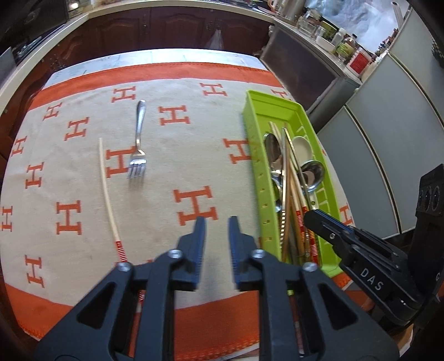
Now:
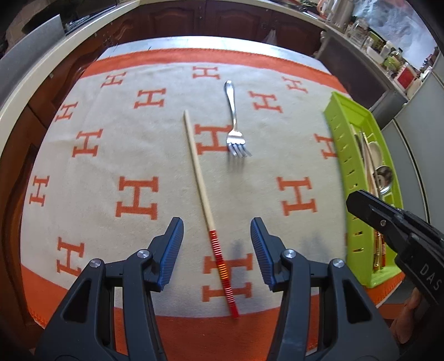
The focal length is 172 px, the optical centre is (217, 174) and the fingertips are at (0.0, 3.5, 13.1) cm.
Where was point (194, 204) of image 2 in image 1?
[105, 220]
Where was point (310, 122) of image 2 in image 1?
[221, 127]
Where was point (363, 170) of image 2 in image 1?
[271, 172]
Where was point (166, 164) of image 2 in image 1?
[85, 189]
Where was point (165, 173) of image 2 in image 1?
[84, 196]
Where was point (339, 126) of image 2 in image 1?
[251, 127]
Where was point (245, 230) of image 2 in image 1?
[145, 240]
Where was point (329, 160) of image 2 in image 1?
[239, 164]
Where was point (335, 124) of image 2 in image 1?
[249, 125]
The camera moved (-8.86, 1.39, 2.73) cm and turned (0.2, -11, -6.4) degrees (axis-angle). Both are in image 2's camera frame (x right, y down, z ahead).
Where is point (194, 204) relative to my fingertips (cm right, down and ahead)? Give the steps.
Match in image 1: (105, 220)
Lens distortion: too large to triangulate
Depth by eye ≈ 17.5 cm
Right of the camera = (x − centre x) × depth ÷ focal length = (194 − 217) × 17.5 ÷ 172 = -2.3 cm
Down from the camera = (y − centre y) × depth ÷ focal length = (204 − 174) × 17.5 ÷ 172 = 3.1 cm
From the fingertips = (right, down, depth) − fingertips = (-2.3, 3.1, 17.5) − (0.0, 3.5, 13.1) = (-2.3, -0.4, 4.4) cm
Would closing now pinch that exact spot? no
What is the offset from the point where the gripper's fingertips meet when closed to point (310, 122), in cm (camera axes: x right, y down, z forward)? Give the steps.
Match in image 1: (221, 127)
Lens distortion: too large to triangulate
Depth by eye ≈ 25.0 cm
Right of the camera ≈ 15.7 cm
Down from the camera ≈ -8.8 cm
From the fingertips = (right, down, depth) − fingertips = (15.7, -8.8, 25.0) − (0.0, 3.5, 13.1) = (15.7, -12.3, 11.9) cm
Would closing now pinch that exact spot? no
